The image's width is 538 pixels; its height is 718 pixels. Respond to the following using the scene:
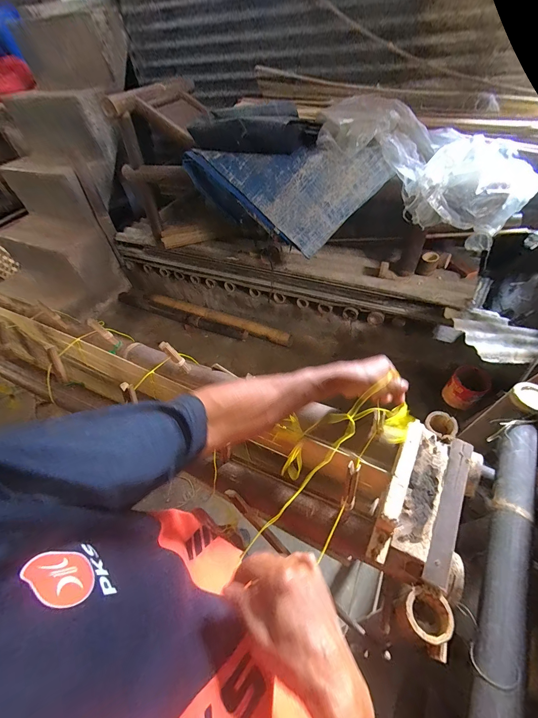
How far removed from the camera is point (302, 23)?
1.50 m

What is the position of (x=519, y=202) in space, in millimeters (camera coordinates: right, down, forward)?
(841, -523, 969)

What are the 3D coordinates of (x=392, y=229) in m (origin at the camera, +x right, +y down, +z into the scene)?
(0.553, -0.575, 1.300)

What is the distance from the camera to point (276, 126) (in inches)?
43.40

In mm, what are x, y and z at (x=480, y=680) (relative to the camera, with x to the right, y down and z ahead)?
(319, 486, 421)

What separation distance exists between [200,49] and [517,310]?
2.59 m

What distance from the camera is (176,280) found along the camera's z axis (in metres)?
1.89

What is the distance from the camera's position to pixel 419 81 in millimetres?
1320

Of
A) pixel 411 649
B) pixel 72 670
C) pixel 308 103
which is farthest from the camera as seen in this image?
pixel 308 103

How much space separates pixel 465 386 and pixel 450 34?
149.0 cm

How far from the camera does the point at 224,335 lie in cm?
177.5

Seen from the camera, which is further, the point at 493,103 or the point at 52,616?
the point at 493,103

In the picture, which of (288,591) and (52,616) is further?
(288,591)

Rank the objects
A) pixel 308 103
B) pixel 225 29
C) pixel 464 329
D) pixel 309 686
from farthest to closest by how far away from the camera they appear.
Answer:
pixel 225 29 > pixel 308 103 > pixel 464 329 > pixel 309 686

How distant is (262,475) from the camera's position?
1.311 feet

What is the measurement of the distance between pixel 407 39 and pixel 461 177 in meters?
0.84

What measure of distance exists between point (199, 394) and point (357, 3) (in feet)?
6.72

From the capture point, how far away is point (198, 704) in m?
0.20

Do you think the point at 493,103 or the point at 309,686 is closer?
the point at 309,686

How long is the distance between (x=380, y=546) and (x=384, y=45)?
189.2 cm

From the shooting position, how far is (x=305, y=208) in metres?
1.13

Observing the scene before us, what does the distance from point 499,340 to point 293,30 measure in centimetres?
184.2

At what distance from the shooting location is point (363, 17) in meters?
1.41
